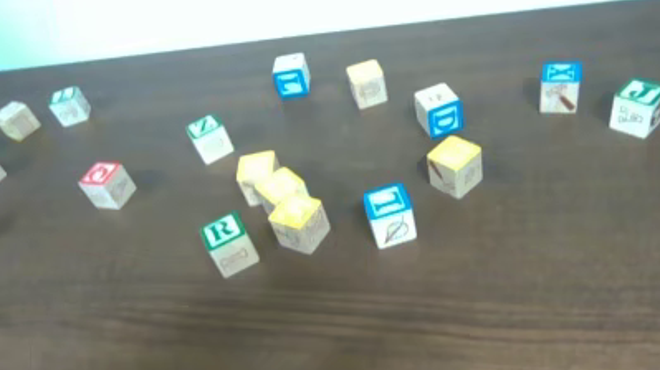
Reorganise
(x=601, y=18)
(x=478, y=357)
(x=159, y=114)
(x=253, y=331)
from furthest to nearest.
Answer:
(x=159, y=114)
(x=601, y=18)
(x=253, y=331)
(x=478, y=357)

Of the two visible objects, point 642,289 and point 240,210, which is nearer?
point 642,289

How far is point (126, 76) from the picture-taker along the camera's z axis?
0.713 m

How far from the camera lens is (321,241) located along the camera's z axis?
1.349 feet

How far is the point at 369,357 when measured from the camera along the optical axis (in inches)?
12.88

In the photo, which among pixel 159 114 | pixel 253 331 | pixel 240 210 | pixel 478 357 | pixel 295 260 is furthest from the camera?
pixel 159 114

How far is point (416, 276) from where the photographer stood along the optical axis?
365 millimetres

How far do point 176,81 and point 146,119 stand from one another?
76 millimetres

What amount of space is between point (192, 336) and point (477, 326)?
195mm

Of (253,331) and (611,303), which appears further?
(253,331)

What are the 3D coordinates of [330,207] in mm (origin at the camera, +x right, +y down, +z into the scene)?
(1, 19, 438)

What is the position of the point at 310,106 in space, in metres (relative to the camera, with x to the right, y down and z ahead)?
(-0.019, -0.079, 0.559)

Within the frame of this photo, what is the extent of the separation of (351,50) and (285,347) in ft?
1.262

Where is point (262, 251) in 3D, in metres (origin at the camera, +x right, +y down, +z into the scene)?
(-0.052, 0.053, 0.419)

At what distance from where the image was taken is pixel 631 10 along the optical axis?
557mm

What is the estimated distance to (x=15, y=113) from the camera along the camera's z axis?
2.096ft

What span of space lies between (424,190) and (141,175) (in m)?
0.282

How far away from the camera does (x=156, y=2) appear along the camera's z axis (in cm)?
69.3

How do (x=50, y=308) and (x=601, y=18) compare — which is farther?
(x=601, y=18)

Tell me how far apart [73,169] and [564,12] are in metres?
0.550

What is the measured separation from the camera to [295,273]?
1.294 feet

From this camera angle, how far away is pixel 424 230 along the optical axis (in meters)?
0.395

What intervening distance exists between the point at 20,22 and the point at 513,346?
0.755 metres
